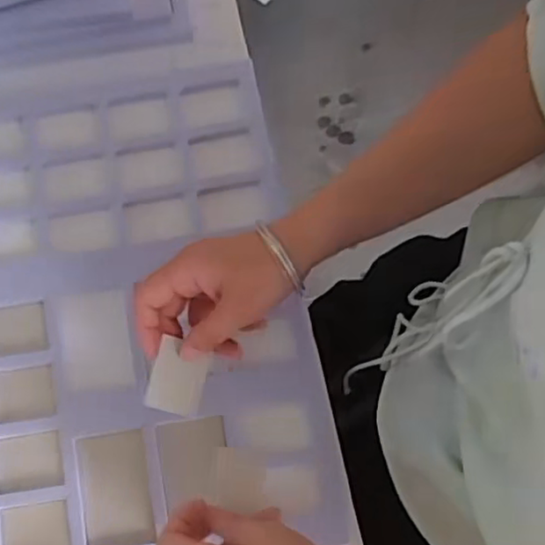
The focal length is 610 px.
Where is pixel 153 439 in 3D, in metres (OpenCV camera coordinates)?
(-0.094, 0.131, 0.457)

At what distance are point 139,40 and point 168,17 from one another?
0.034m

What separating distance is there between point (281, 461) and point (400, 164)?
22.4 cm

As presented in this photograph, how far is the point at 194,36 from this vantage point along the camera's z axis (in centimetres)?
60.7

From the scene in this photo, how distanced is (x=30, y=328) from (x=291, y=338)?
0.710 feet

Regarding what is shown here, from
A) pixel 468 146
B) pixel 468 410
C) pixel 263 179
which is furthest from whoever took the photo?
pixel 263 179

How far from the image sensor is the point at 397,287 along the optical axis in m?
0.604

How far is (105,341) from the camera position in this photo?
49.0 cm

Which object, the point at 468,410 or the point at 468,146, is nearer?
the point at 468,410

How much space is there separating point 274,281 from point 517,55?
190mm

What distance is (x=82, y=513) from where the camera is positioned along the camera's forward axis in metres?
0.429

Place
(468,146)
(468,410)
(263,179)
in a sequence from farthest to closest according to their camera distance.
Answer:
(263,179) > (468,146) > (468,410)

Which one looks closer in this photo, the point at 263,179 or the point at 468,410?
the point at 468,410

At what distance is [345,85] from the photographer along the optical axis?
1.515 m

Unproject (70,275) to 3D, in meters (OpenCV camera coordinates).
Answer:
(-0.172, 0.004, 0.508)

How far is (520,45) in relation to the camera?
0.416 m

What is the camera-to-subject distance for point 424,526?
0.432 m

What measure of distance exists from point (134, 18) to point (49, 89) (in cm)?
9.8

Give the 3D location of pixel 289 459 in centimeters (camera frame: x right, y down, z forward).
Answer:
(1.3, 14.6, 46.1)

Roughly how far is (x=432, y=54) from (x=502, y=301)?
139.4 cm

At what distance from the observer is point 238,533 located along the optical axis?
14.48 inches

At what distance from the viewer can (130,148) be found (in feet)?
1.841

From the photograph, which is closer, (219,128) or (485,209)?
(485,209)
